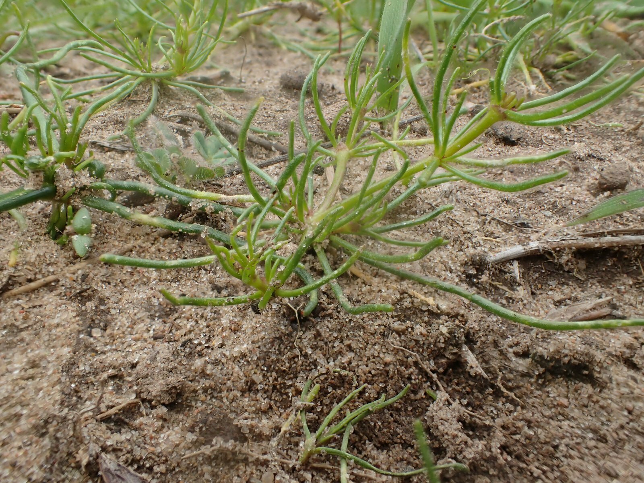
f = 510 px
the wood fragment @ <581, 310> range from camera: 94 millimetres.
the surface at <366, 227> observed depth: 98 millimetres.
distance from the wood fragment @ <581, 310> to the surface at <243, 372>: 62 millimetres.
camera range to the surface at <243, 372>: 89 millimetres.
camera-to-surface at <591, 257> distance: 104 millimetres.
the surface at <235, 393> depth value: 87 millimetres.
